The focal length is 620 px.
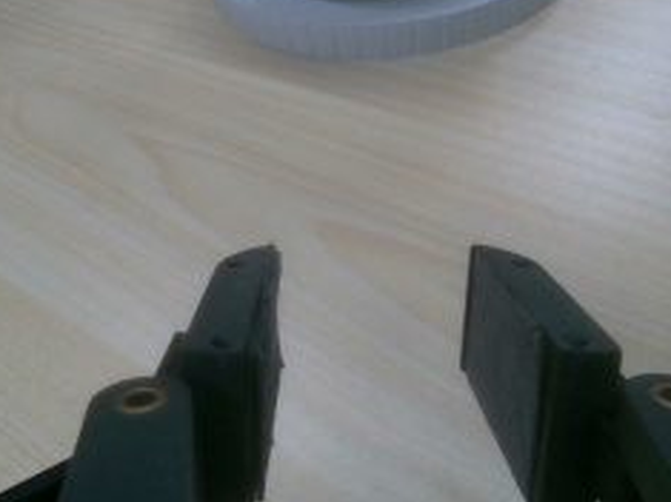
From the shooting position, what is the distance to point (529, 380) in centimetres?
7.8

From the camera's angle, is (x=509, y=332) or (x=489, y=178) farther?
(x=489, y=178)

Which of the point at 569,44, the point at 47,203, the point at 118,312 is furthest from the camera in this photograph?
the point at 569,44

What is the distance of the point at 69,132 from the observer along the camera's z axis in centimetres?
23.5

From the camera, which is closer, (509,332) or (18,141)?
(509,332)

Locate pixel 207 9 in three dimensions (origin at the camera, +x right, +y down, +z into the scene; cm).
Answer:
(-5.9, -11.0, 28.1)

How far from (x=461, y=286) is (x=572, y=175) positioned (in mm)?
54

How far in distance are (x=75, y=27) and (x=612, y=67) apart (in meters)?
0.232

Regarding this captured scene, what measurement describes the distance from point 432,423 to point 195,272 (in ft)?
0.269

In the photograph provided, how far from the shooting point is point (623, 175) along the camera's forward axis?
0.187m

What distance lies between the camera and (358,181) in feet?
0.653

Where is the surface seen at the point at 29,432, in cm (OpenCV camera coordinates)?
(-7.8, 4.7, 15.6)

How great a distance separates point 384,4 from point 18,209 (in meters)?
0.154

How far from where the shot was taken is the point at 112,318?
0.176 metres

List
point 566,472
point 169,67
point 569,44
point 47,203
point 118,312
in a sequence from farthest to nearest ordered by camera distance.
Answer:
point 169,67 > point 569,44 > point 47,203 > point 118,312 > point 566,472

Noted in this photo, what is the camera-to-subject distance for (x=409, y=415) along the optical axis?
0.147 meters

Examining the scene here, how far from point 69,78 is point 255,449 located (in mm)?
232

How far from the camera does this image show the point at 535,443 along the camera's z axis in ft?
0.252

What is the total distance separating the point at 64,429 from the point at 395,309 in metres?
0.091

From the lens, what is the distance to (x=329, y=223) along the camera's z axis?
189 mm

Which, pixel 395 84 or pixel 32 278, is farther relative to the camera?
pixel 395 84

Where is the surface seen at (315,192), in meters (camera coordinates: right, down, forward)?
(-0.006, -0.019, 0.198)

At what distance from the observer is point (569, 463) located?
0.250 feet
